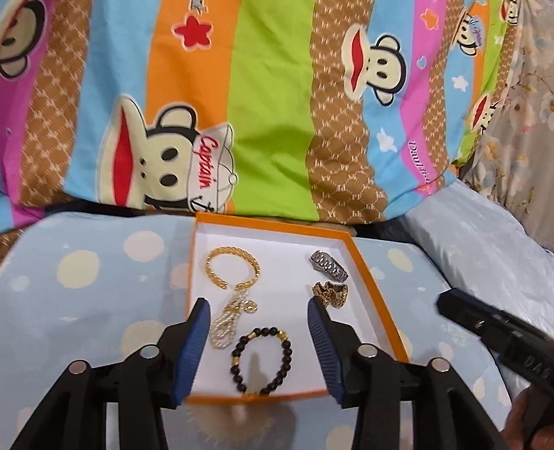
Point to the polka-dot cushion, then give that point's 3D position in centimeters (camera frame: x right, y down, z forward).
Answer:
(82,298), at (-18.4, 6.9, 18.5)

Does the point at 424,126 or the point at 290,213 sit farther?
the point at 424,126

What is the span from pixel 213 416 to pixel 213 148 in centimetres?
34.8

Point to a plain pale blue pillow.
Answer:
[486, 248]

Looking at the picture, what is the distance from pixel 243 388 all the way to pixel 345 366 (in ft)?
0.460

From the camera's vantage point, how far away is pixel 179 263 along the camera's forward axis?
25.7 cm

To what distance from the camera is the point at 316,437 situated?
0.154m

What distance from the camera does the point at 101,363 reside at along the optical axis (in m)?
0.149

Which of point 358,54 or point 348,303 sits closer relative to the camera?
point 348,303

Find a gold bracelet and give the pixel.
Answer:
[233, 271]

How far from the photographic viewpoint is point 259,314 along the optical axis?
24.0 cm

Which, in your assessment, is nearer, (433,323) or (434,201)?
(433,323)

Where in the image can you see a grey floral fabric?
(540, 102)

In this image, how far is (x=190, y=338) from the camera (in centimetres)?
8.4

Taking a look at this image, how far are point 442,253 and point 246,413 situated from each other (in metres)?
0.409

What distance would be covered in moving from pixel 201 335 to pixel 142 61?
0.360 metres

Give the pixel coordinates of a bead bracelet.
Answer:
(262, 360)

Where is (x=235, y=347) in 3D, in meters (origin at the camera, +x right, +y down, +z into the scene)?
(-0.035, 0.105, 0.201)

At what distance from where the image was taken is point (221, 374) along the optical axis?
0.179m

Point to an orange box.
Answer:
(369, 282)

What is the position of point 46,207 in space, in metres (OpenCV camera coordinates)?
(-0.361, -0.033, 0.281)

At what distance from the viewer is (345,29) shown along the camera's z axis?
0.408 meters

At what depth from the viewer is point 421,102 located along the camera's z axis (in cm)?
55.9
